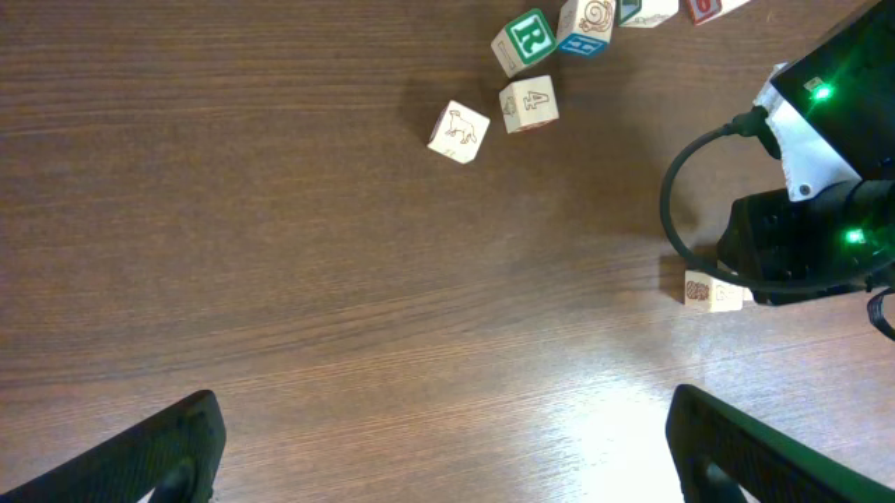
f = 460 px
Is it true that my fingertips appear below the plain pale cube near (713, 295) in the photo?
Yes.
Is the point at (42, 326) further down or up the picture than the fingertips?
The point at (42, 326) is further up in the picture.
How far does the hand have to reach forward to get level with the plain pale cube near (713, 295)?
It's 9.2 in.
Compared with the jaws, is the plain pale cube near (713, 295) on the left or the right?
Hmm, right.
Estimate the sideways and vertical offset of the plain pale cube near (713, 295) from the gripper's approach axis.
The gripper should go 8.2 in to the right and 4.5 in down.
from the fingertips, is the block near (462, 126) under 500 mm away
yes
